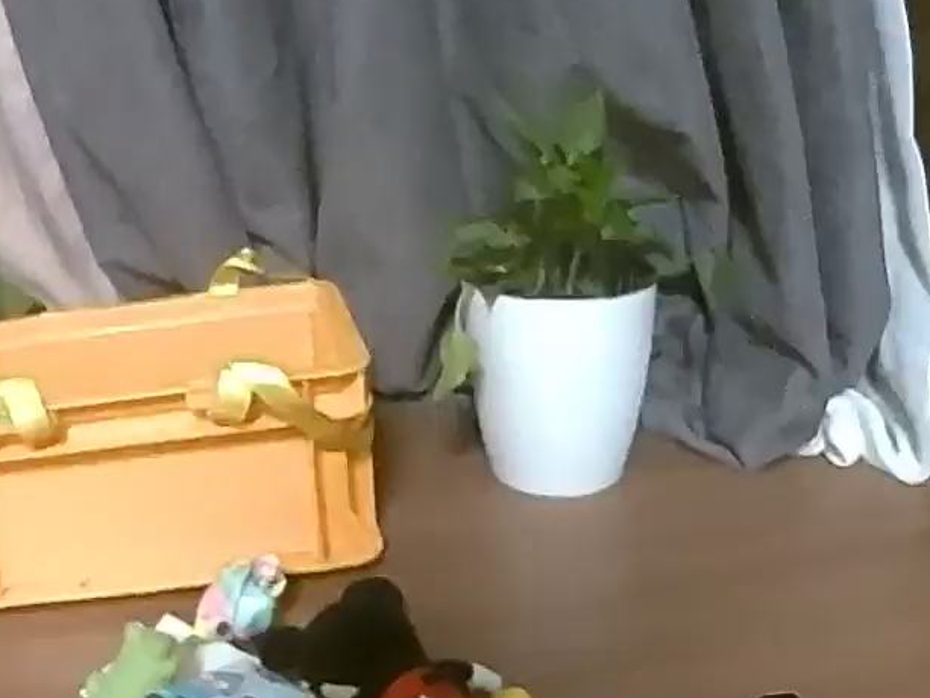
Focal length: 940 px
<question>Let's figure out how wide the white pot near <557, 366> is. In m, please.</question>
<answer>0.118 metres</answer>
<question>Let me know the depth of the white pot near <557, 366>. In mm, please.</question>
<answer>Its depth is about 606 millimetres.</answer>
